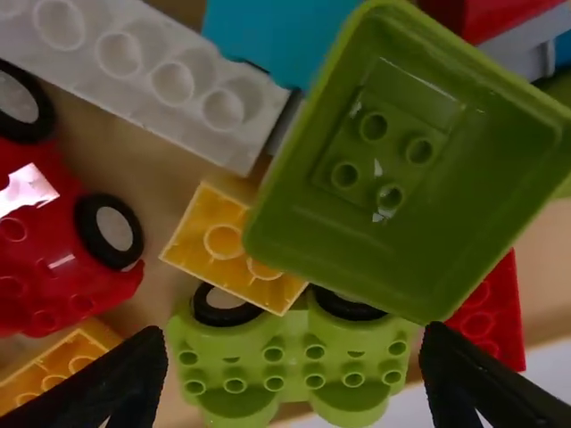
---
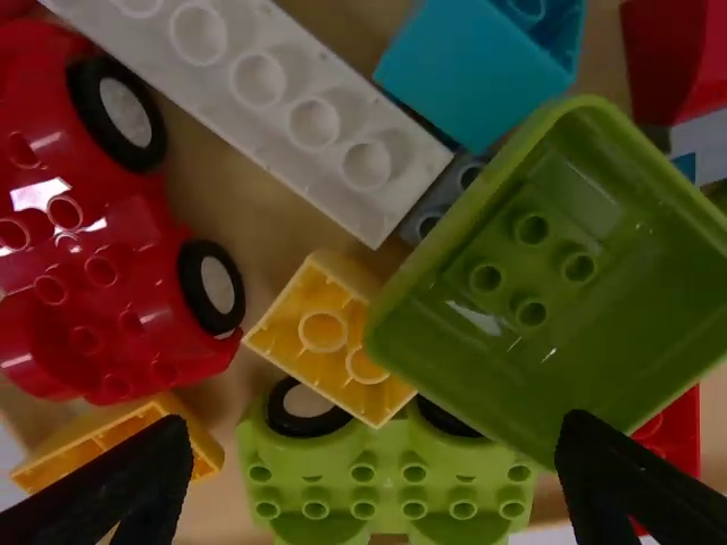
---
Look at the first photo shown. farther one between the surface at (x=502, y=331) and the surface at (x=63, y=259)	the surface at (x=502, y=331)
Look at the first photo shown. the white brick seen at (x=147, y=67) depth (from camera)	0.103m
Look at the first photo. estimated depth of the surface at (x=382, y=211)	0.102m
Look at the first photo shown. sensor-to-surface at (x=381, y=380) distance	0.144m
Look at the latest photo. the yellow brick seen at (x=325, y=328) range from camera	0.119m
